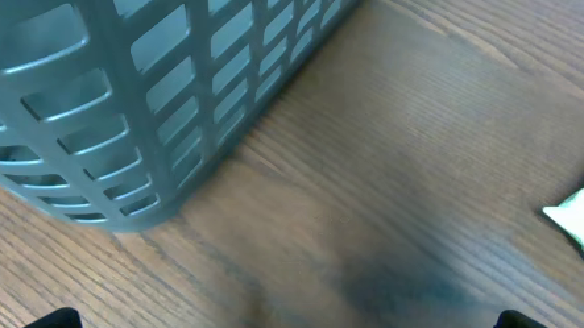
Find the distance between point [495, 216] and the camera. Answer in a sentence.
That's 26.3 cm.
Which is farther from the spot the photo was taken from, point [197, 59] or point [45, 203]? Tell me briefly.
Looks like point [45, 203].
Compute the depth of point [280, 290] in camera coordinates. Answer in a sentence.
That's 23.2 cm.
Between point [274, 125] and point [297, 249], what's closest to the camera? Answer in a sentence.
That's point [297, 249].
How far back from the lens is point [435, 227]? Tell me briefly.
Looks like 25.7 cm.
